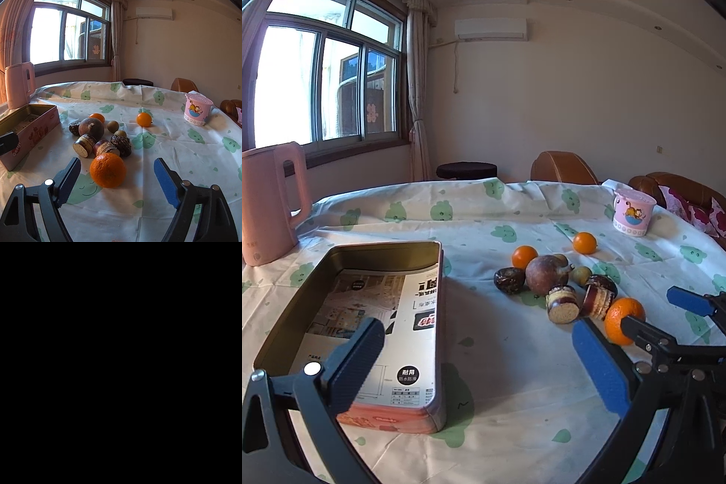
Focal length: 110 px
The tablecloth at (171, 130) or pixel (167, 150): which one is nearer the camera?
Pixel (167, 150).
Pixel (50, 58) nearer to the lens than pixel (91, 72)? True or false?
True.
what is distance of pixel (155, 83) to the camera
Roughly 2337 mm.
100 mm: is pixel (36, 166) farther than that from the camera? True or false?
True.
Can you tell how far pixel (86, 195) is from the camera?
Roughly 119 mm.
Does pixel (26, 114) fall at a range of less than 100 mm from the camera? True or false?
False.
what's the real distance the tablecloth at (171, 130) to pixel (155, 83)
Roughly 2315 mm.
